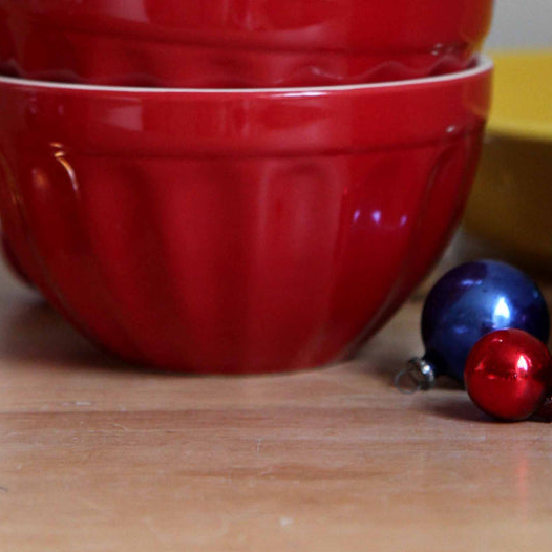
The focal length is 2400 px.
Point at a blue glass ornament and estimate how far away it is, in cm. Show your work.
Location: (472, 317)
Edges: (397, 377), (528, 276)
Span in the image = sqrt((528 - 397)^2 + (377 - 276)^2) = 165 px
Real span: about 4.6 cm
Distance = focal length * real span / span in the image = 2400 * 4.6 / 165 = 66.9 cm
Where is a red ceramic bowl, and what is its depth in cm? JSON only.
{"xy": [231, 210], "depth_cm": 65.4}
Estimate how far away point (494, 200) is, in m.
0.801
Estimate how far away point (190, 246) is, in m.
0.656
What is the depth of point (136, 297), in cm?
66.5
